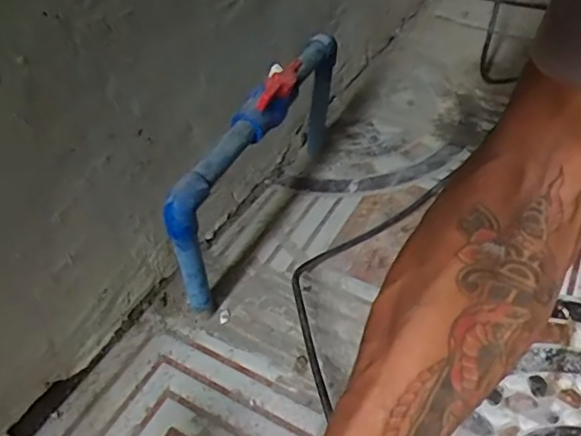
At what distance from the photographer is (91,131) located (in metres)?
0.39

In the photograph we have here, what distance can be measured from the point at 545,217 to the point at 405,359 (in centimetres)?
10.6

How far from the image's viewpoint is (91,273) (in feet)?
1.47

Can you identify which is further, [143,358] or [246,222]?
[246,222]

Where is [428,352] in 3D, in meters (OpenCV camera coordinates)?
(0.069, 0.067, 0.269)

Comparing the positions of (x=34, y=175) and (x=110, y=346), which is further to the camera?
(x=110, y=346)

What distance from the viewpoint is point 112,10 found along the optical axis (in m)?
0.38

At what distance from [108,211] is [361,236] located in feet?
0.86

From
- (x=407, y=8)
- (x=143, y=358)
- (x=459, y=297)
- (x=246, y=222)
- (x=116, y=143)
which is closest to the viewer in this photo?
(x=459, y=297)

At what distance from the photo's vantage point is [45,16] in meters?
0.33

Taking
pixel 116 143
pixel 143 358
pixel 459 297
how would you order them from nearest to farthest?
1. pixel 459 297
2. pixel 116 143
3. pixel 143 358

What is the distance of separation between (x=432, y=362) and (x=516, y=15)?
0.77 metres

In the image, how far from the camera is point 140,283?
1.681ft

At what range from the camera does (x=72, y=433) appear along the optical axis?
0.43 m

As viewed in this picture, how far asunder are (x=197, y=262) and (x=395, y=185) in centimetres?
28.5

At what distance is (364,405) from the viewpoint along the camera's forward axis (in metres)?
0.27

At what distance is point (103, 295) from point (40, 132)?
172mm

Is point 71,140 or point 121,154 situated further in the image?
point 121,154

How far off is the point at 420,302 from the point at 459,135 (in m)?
0.47

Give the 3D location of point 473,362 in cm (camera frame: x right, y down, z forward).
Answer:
(9.4, 7.4, 27.5)

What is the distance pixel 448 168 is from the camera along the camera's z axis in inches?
25.62

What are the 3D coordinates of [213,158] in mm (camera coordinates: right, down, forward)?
(-60, -46, 417)

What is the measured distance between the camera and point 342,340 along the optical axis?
486mm
